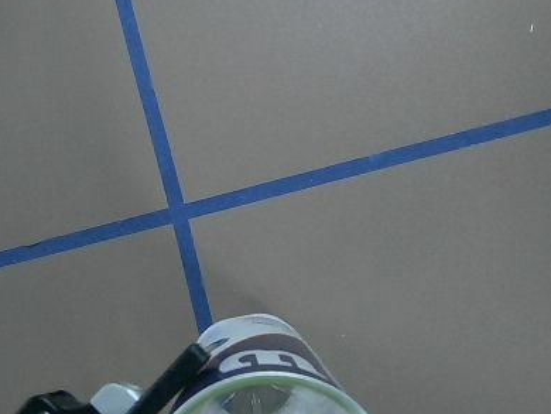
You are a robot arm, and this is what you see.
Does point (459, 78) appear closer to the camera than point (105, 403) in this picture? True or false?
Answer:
False
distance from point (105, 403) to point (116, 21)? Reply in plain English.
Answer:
Estimated: 28.1 cm.
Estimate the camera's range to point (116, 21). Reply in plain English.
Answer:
Estimated at 41.5 cm.
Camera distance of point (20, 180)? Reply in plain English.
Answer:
The camera is 40.4 cm from point (20, 180).
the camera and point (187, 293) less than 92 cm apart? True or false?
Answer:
True
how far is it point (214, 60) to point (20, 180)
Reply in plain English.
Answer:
My estimate is 14.5 cm.
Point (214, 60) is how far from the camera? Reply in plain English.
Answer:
Roughly 41.3 cm from the viewpoint.
